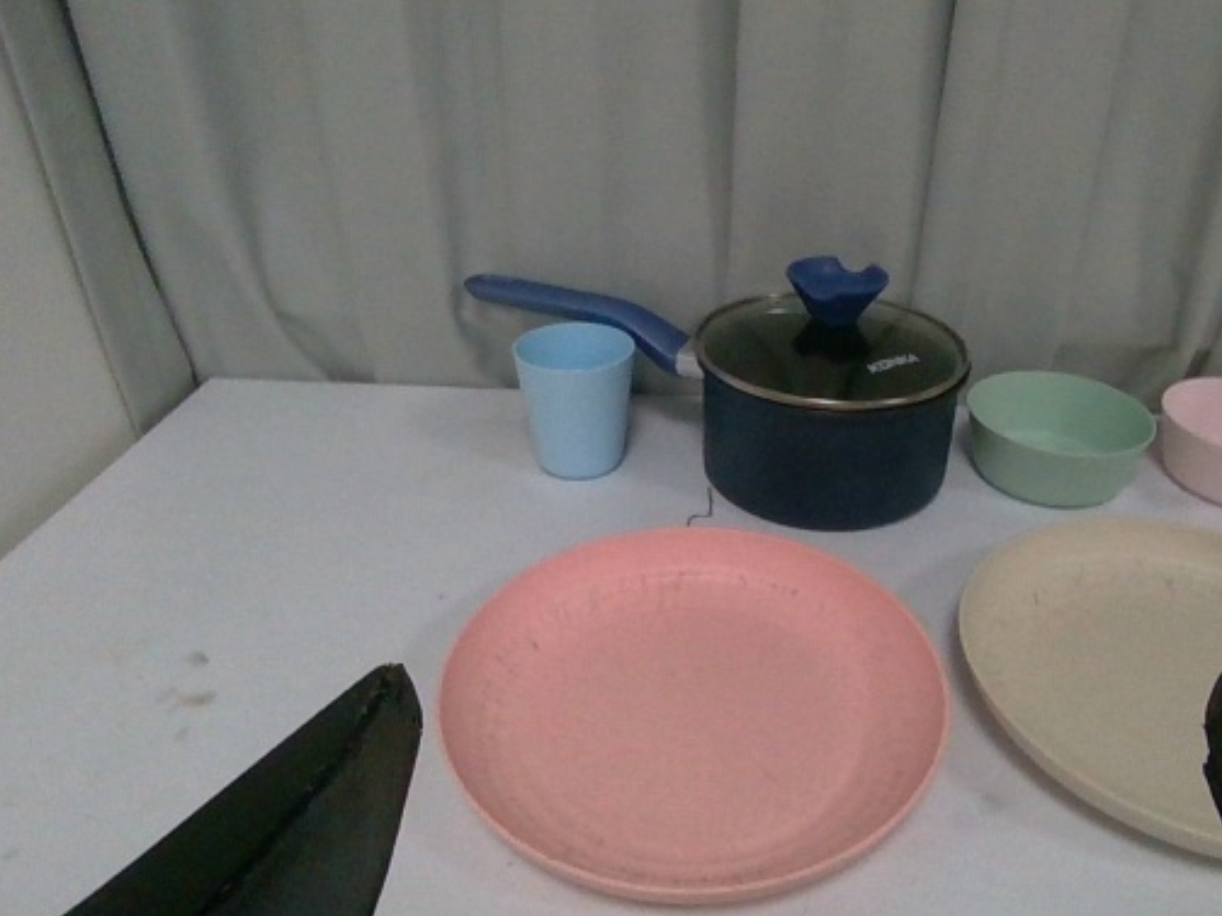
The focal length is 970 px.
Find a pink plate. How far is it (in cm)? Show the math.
Location: (691, 713)
Endpoints: (440, 716), (948, 716)
Span in pixels = 948 - 440 = 508 px
True span: about 22.1 cm
Distance from the camera = focal length * true span / span in pixels = 970 * 22.1 / 508 = 42.2 cm
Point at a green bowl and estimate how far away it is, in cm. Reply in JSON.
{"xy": [1084, 426], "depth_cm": 67.6}
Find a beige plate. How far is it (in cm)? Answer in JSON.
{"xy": [1101, 625], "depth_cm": 50.7}
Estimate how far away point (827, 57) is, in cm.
57.6
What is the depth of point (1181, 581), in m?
0.53
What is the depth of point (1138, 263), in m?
0.66
